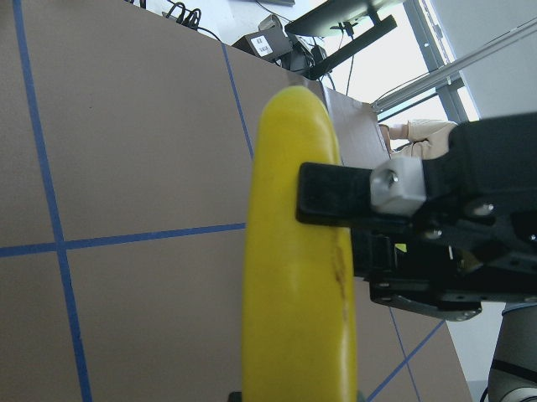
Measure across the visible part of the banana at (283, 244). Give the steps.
Actual size ≈ 3.9 cm
Endpoints: (246, 244), (350, 244)
Size in the image = 350 - 246 = 104 px
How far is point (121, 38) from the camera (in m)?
0.610
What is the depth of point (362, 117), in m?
1.335
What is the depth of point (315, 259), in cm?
13.7
